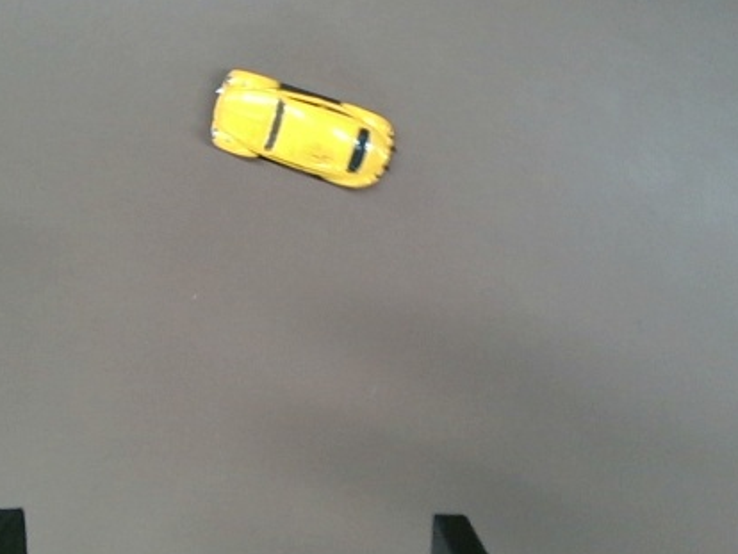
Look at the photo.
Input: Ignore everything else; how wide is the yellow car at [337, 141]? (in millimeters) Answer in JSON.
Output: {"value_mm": 45}
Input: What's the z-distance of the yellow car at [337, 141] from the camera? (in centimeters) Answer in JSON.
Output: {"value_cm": 38.4}
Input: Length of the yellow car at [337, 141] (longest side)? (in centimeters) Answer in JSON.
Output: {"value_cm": 10.5}
